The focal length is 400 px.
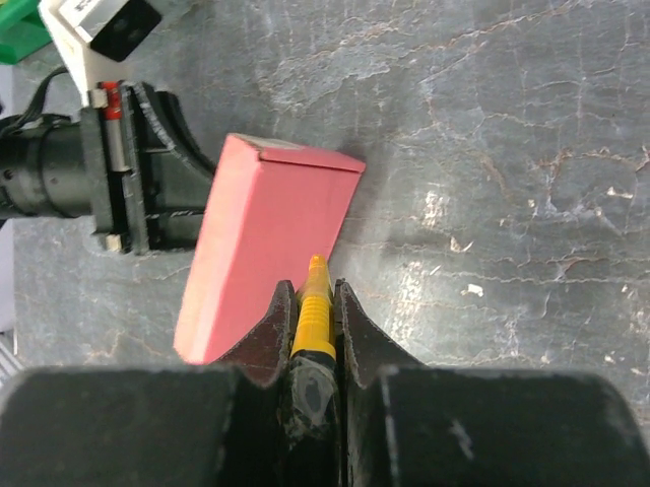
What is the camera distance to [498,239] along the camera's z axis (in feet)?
0.651

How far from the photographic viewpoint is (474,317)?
0.686ft

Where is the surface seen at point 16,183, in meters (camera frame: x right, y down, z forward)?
(-0.177, -0.035, 0.227)

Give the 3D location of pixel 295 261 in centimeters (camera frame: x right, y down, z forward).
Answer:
(-1.6, 1.0, 22.2)

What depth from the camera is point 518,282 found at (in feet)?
0.641

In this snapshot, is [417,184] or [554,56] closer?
[554,56]

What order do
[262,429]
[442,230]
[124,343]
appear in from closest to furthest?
1. [262,429]
2. [442,230]
3. [124,343]

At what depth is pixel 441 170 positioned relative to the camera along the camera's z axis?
0.210 metres

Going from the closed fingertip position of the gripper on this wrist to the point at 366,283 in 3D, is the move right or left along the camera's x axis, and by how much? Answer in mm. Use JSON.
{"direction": "right", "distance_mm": 29}

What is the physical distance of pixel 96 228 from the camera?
0.225 metres

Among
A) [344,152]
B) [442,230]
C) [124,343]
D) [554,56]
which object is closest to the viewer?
[554,56]

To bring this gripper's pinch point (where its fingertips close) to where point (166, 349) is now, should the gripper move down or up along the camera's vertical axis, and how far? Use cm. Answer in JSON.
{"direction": "down", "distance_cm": 8.1}

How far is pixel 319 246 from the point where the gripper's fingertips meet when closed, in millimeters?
85

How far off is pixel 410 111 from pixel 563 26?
76mm

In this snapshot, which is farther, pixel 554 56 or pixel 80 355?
pixel 80 355

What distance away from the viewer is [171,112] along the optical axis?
252mm

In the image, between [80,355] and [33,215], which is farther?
[80,355]

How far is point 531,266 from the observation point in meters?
0.191

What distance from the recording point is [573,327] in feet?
0.604

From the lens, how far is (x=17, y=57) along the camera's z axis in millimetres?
461

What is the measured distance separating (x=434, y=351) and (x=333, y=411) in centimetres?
16.1

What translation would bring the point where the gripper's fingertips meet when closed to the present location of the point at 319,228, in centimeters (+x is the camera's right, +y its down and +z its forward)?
(0.0, -2.7, 7.6)

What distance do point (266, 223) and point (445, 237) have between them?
3.76 inches

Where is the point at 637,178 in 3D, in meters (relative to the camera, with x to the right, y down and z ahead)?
(0.132, -0.028, 0.165)

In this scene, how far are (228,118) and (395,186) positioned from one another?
5.65 inches

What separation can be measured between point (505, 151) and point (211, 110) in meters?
0.213

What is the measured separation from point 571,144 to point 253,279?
162mm
